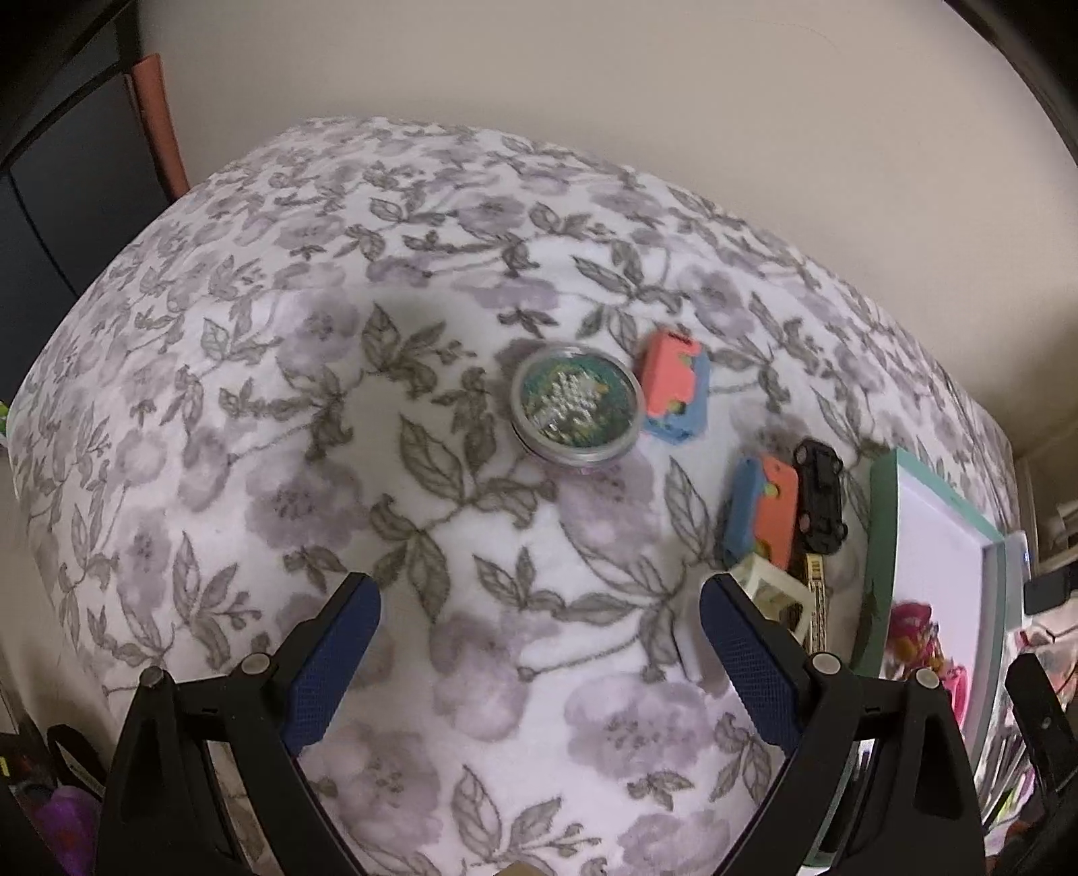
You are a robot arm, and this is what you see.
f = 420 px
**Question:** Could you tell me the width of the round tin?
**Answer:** ~6.7 cm.

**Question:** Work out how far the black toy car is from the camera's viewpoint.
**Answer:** ~20.0 cm.

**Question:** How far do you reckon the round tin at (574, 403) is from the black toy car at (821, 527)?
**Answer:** ~16.3 cm.

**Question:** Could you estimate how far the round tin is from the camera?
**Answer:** ~20.7 cm.

